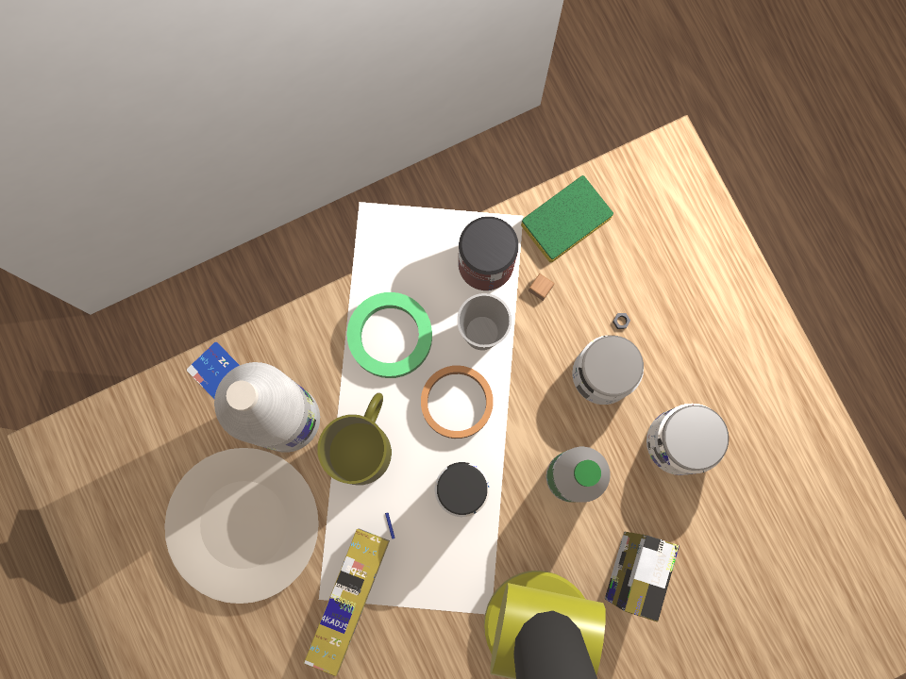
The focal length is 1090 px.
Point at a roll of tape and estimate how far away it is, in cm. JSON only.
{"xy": [383, 304], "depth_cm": 141.9}
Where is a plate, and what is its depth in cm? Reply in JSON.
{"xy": [242, 525], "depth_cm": 139.7}
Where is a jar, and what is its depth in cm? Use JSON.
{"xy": [687, 439], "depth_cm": 131.4}
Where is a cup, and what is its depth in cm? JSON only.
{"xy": [484, 321], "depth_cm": 143.6}
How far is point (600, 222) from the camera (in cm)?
143.3
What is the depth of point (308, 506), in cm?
139.0
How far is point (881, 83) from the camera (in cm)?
229.2
